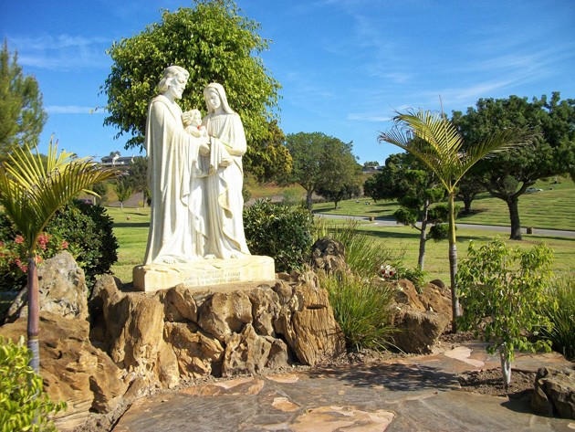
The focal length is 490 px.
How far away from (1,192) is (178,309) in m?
2.52

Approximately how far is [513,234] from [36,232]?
22.7m

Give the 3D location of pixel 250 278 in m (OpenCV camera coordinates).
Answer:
(-0.52, 0.87, 6.93)

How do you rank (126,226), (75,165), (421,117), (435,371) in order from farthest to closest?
(126,226), (421,117), (435,371), (75,165)

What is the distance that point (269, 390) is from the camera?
5.22 m

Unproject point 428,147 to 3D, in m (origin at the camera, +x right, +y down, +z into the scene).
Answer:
(2.18, -1.06, 7.64)

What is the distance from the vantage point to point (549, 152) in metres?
22.0

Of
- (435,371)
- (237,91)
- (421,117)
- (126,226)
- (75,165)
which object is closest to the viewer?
(75,165)

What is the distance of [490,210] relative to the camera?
3941 centimetres

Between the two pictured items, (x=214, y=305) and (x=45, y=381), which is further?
(x=214, y=305)

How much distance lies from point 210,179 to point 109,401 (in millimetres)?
3169

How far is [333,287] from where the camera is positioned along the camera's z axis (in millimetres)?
6645

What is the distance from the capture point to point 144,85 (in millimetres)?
15180

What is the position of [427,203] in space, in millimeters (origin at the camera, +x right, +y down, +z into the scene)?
(3128, -285, 11039)

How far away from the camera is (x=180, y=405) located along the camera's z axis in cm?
491

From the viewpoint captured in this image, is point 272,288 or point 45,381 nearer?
point 45,381

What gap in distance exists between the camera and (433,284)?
29.3 ft

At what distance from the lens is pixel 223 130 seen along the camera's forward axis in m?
7.05

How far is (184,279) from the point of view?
252 inches

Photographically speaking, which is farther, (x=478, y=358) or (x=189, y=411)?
(x=478, y=358)

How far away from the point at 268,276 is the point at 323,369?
169cm

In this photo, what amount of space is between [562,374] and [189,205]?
474 cm

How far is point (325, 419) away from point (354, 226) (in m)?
5.57
